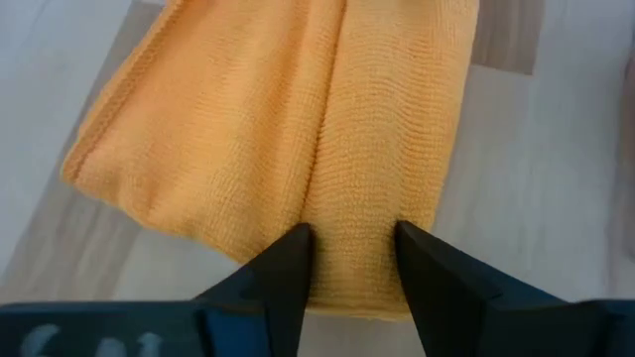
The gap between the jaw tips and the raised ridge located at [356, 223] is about 0.6 centimeters.
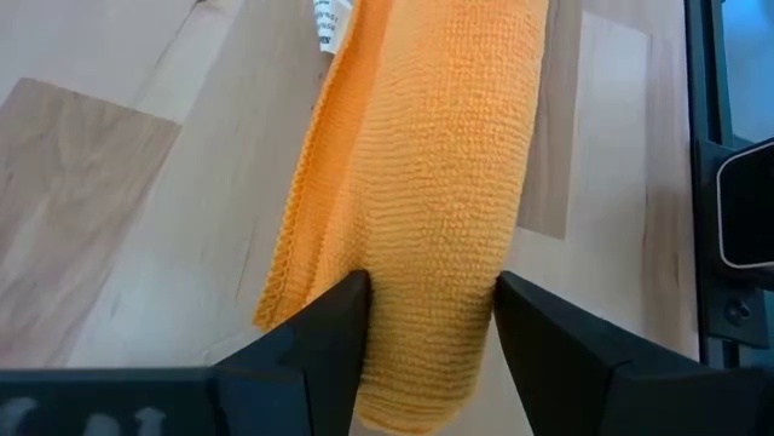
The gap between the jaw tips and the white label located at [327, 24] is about 8.5 centimeters.
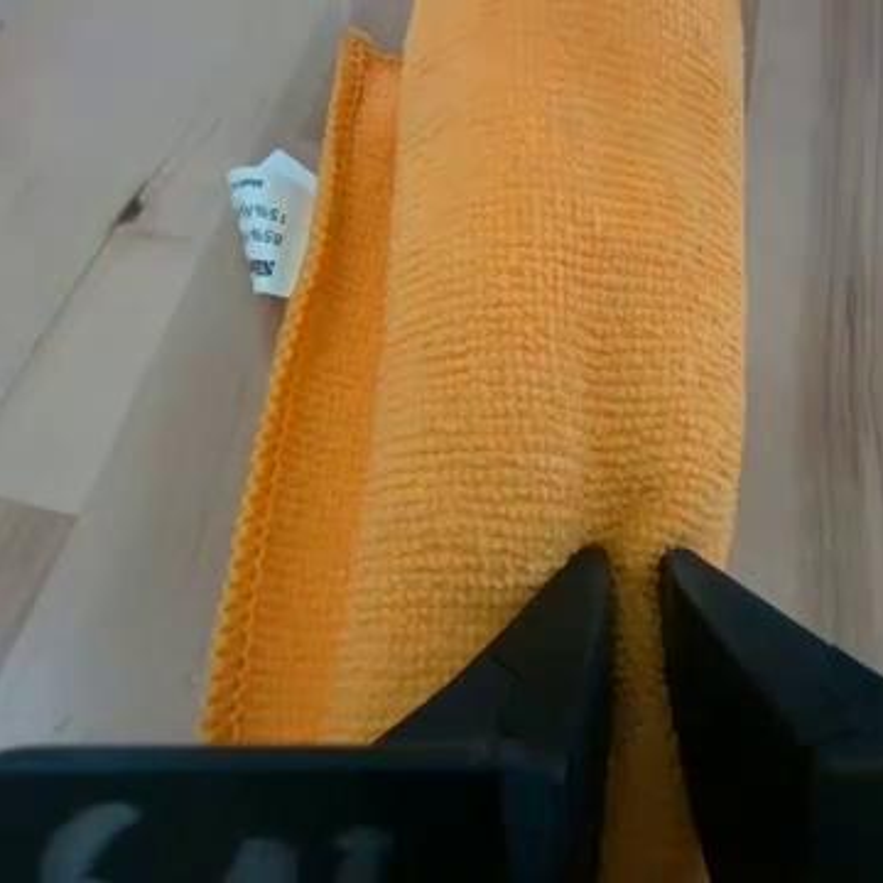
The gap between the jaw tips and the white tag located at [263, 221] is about 7.3 centimeters.
